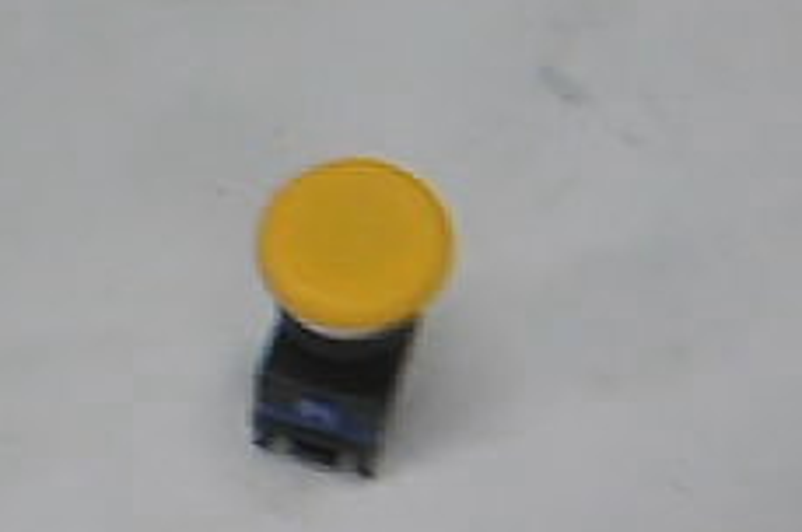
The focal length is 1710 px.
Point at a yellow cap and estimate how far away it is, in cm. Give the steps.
Pixel: (358, 243)
Endpoints: (260, 245), (450, 245)
Span in the image = 450 - 260 = 190 px
Physical span ≈ 3.6 cm
Depth = focal length · physical span / span in the image = 1710 · 3.6 / 190 = 32.4 cm
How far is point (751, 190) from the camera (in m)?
0.42
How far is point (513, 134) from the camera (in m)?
0.43
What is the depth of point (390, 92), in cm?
43.7
